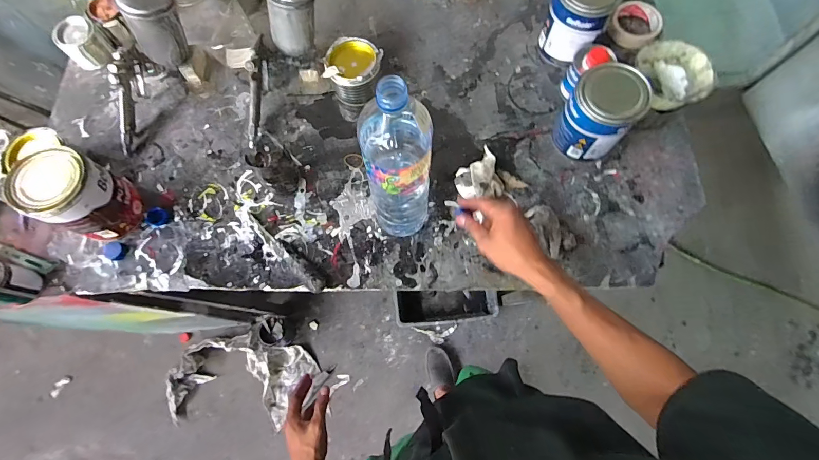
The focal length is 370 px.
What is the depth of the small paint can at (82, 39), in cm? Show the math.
Edges: (61, 20), (108, 64)
Physical span ≈ 12.4 cm
Apparent span = √((108 - 61)² + (64 - 20)²) = 64 px
Depth = focal length · physical span / apparent span = 370 · 12.4 / 64 = 71.7 cm
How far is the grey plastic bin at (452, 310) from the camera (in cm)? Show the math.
Edges: (394, 309), (498, 307)
Physical span ≈ 40.1 cm
Apparent span = √((498 - 394)² + (309 - 307)²) = 104 px
Depth = focal length · physical span / apparent span = 370 · 40.1 / 104 = 142.7 cm
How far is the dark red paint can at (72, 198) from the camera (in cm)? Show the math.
Edges: (9, 171), (144, 214)
Physical span ≈ 22.4 cm
Apparent span = √((144 - 9)² + (214 - 171)²) = 142 px
Depth = focal length · physical span / apparent span = 370 · 22.4 / 142 = 58.4 cm
